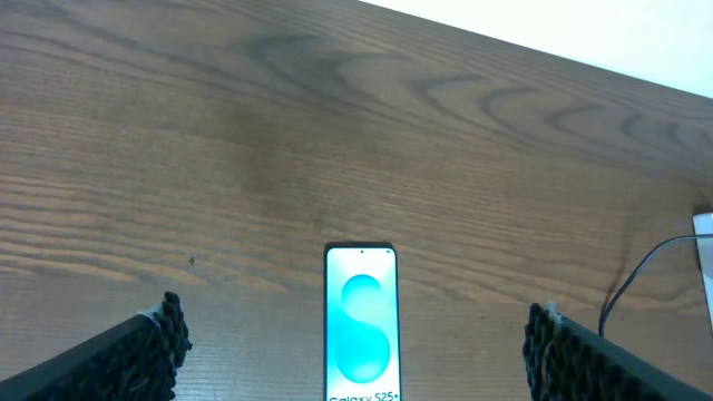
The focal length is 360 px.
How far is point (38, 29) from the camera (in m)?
0.34
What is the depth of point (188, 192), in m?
0.34
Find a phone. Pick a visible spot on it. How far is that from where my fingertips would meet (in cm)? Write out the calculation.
Where the fingertips would meet: pixel (355, 329), depth ≈ 9.5 cm
Phone: pixel (362, 344), depth ≈ 34.8 cm
Ahead = object depth − fingertip depth = 34.8 − 9.5 = 25.3 cm
Right of the fingertips ≈ 0.4 cm
Down from the fingertips ≈ 10.5 cm
Distance = √(ahead² + right² + down²) = √(25.3² + 0.4² + 10.5²) = 27.4 cm
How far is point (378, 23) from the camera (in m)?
0.45
